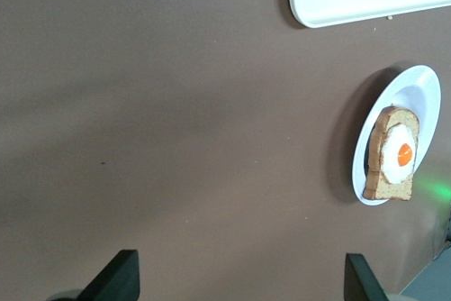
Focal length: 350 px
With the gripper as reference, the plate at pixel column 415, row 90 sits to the right.
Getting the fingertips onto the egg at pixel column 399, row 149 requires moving 205 millimeters right, 19 millimeters up and 345 millimeters forward.
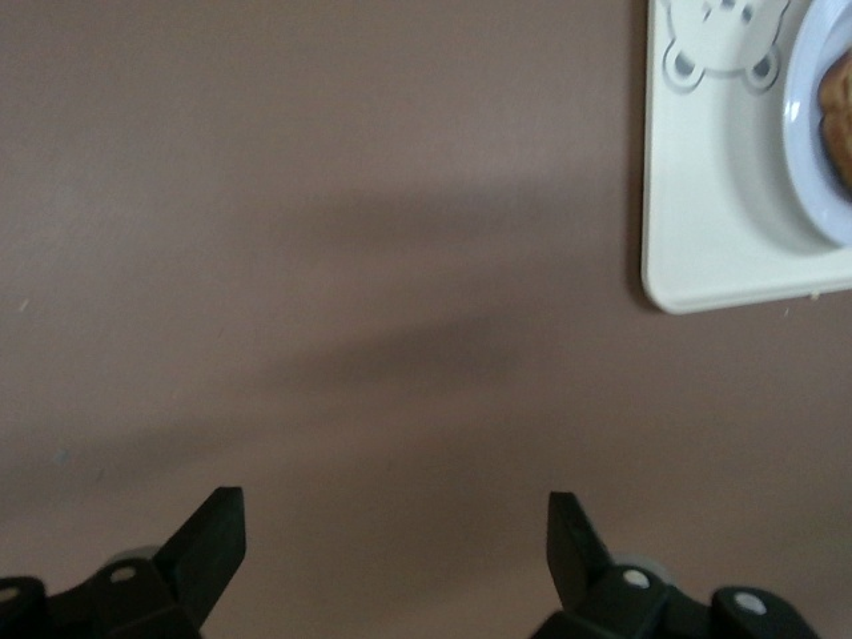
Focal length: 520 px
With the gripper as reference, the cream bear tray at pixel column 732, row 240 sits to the right.
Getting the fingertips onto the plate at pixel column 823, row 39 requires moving 280 millimeters right, 241 millimeters up and 212 millimeters forward.
